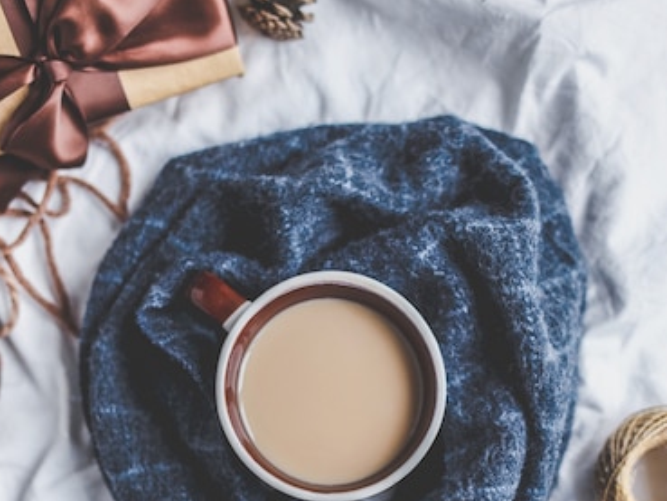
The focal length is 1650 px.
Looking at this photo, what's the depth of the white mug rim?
63.8 centimetres.

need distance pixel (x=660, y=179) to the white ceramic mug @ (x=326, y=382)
17.5 centimetres.

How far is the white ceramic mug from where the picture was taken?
64.4 centimetres.

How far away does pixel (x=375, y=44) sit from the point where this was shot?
72.1 centimetres.

